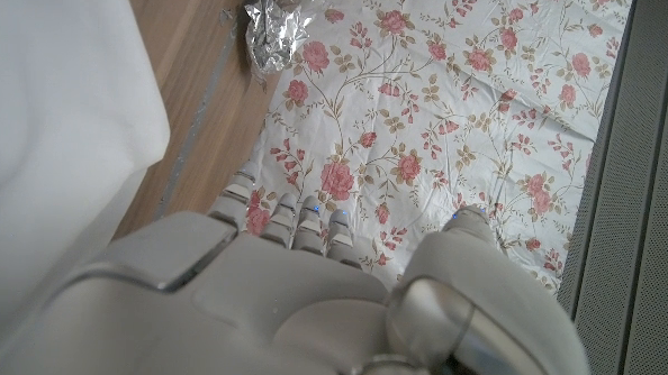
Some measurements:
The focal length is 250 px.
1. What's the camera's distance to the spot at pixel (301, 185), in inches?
The spot at pixel (301, 185) sits about 22.5 inches away.
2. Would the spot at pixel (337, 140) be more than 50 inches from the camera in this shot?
no
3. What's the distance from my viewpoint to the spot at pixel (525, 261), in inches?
Maybe 25.7 inches.
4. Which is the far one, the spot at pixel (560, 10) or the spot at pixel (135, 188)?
The spot at pixel (560, 10) is the farther one.
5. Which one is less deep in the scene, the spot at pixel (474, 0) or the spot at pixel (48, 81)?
The spot at pixel (48, 81), it seems.
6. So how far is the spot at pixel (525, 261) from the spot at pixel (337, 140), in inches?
Straight line: 22.6 inches.
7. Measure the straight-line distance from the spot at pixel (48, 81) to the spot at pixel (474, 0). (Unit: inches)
Somewhere around 33.1 inches.
